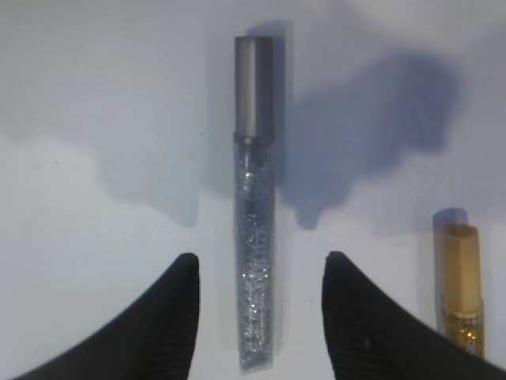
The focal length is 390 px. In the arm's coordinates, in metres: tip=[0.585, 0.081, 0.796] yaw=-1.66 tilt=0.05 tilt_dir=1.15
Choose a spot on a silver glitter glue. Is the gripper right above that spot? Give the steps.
Silver glitter glue: pixel (255, 237)
Going straight down, the gripper lands at: (263, 240)
Offset right in the picture ≈ -0.003 m
Offset up in the picture ≈ 0.001 m
Picture right, in the arm's axes = (cos(yaw), sin(yaw)) = (cos(-1.66), sin(-1.66)) = (-0.089, -0.996)
Picture up, in the arm's axes = (-sin(yaw), cos(yaw)) = (0.996, -0.089)
Move = offset right × picture right + offset up × picture up = -0.003 × (-0.089, -0.996) + 0.001 × (0.996, -0.089) = (0.001, 0.003) m
Goal = tip + move = (0.585, 0.081) + (0.001, 0.003) = (0.586, 0.084) m
Distance to move = √(0.001² + 0.003²) = 0.003 m
Lined up (within 0.02 m)? 0.003 < 0.02, so yes
